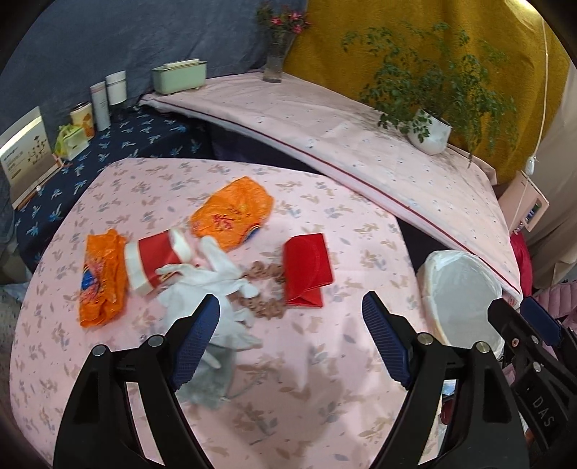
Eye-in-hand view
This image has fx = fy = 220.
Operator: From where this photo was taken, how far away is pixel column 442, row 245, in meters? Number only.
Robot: 0.396
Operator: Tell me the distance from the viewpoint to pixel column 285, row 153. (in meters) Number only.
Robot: 0.476
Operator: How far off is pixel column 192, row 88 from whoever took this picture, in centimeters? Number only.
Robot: 67.0
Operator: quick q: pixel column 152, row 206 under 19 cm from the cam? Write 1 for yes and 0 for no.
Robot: 0
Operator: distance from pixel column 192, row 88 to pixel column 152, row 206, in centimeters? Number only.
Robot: 63.6
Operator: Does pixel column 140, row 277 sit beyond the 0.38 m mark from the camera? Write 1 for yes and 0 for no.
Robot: 0
